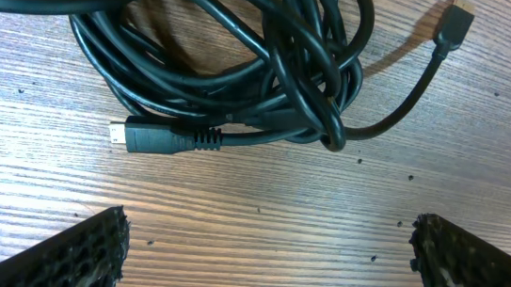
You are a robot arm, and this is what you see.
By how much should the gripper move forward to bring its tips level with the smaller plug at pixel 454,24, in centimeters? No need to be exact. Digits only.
10

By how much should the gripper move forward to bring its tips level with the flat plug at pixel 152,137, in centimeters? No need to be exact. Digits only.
4

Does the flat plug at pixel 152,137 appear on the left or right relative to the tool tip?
left

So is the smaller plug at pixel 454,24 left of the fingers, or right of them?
right

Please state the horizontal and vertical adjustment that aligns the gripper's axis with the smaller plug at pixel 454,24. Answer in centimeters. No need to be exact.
10 to the right and 5 up

